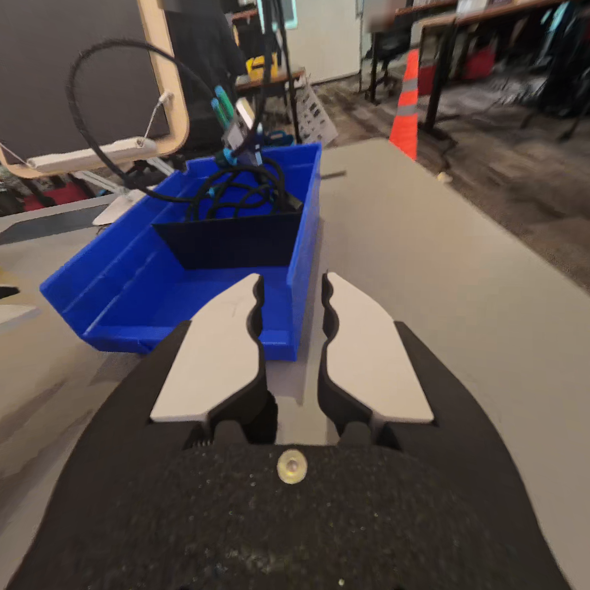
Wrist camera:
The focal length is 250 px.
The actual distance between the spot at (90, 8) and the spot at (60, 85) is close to 4.7 in.
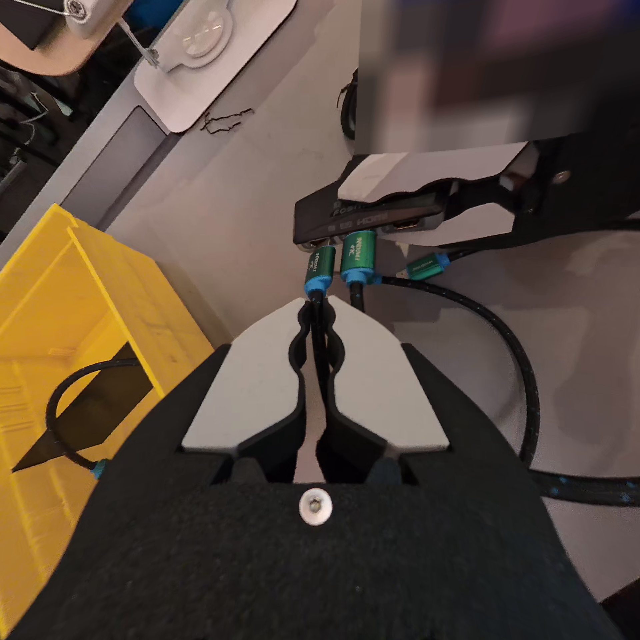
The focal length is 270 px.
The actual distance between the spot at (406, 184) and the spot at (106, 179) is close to 17.8 in.
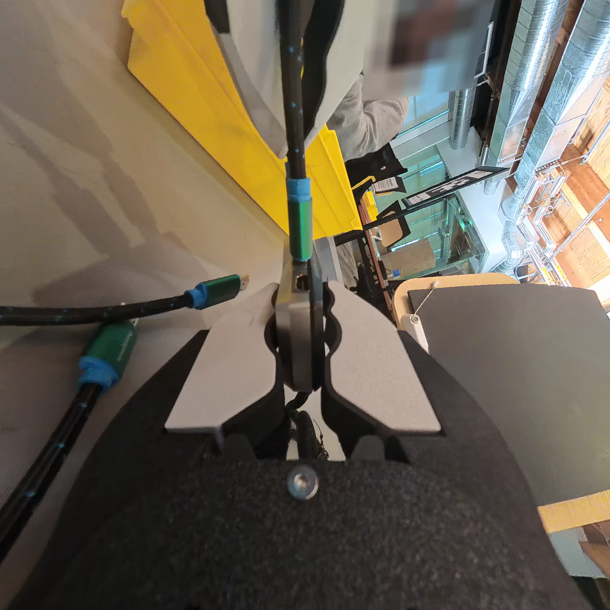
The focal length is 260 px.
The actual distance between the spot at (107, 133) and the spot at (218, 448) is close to 7.5 in.
